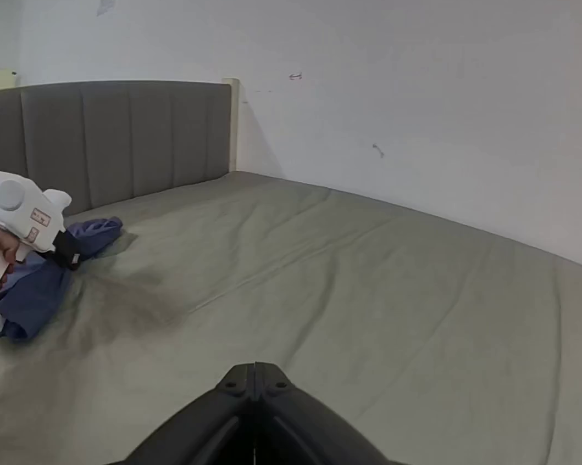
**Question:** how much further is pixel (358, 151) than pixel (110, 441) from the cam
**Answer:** about 83.7 cm

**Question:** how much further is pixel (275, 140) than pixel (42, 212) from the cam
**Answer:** about 90.8 cm

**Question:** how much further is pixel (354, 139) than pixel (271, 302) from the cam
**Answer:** about 58.5 cm

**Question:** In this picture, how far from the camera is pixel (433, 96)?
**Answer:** about 86.9 cm

